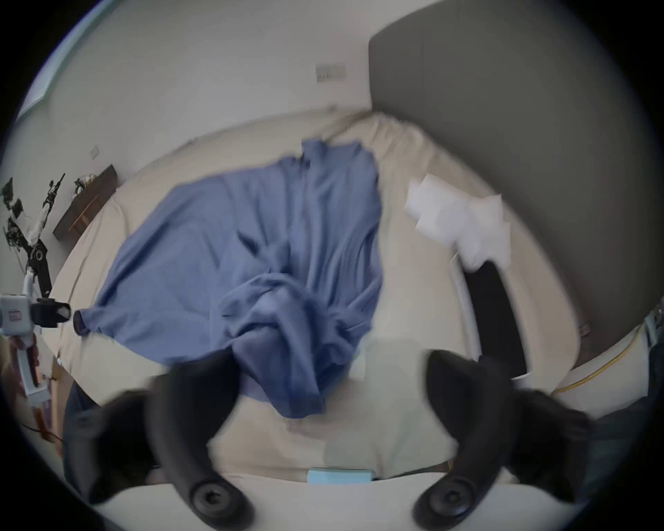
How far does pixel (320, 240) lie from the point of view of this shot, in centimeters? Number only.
23.4
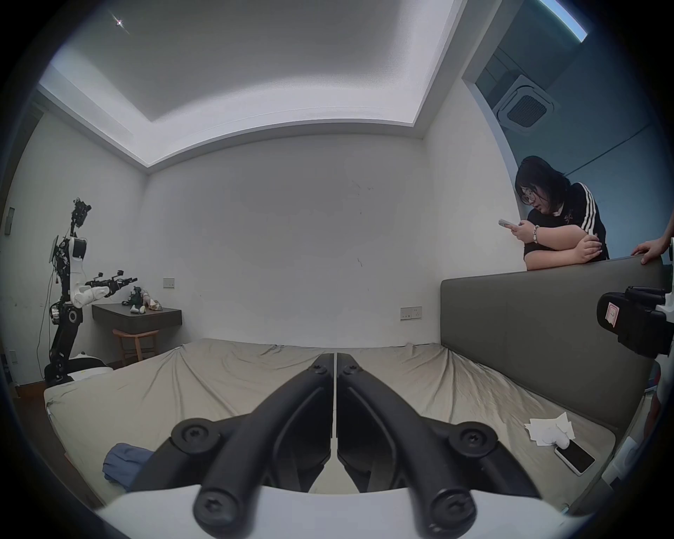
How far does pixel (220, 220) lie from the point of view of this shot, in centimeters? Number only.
153.4
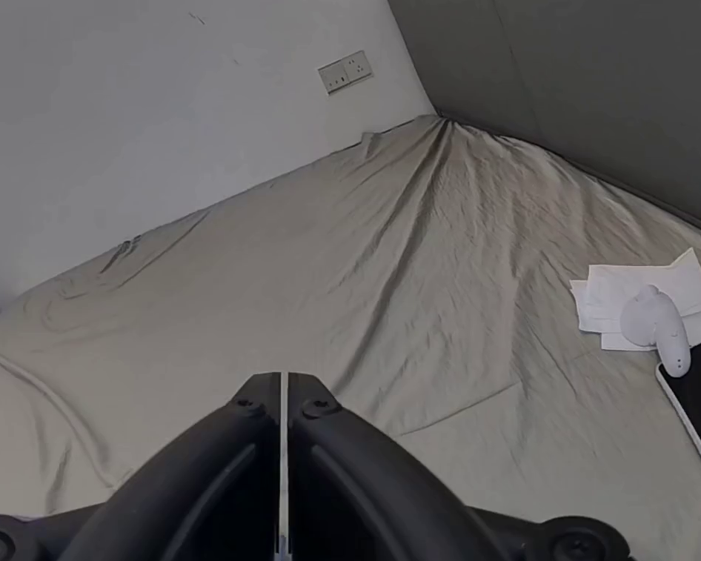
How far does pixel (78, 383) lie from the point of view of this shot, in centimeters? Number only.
74.5
